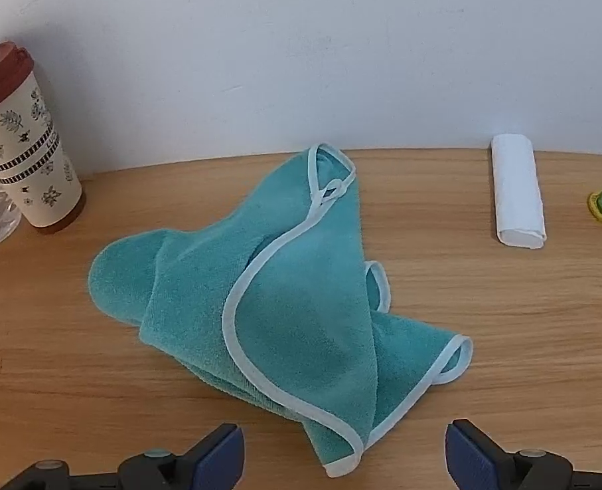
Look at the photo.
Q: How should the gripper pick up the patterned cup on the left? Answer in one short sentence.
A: Grip it gently around its sides and keep it upright in case there is liquid inside.
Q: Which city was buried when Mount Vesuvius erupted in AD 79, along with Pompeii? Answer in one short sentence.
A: Herculaneum was also buried by that eruption.
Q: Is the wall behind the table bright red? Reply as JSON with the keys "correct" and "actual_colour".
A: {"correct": false, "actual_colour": "pale grey"}
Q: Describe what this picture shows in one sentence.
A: A crumpled teal cloth with a pale edge lies on a wooden surface, with a patterned cup to the left, a white roll-shaped item to the right, and two dark gripper fingers at the bottom.
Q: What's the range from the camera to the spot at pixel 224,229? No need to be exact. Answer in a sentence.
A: In this image, the depth of the spot at pixel 224,229 is roughly 13 in.
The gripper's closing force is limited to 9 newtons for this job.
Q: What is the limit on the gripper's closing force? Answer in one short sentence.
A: The closing force is limited to 9 newtons.
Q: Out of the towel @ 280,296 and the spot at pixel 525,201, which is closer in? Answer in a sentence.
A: In the depth comparison of the towel @ 280,296 and the spot at pixel 525,201, the closer one is the towel @ 280,296.
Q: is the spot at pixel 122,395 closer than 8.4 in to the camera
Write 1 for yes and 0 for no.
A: 0
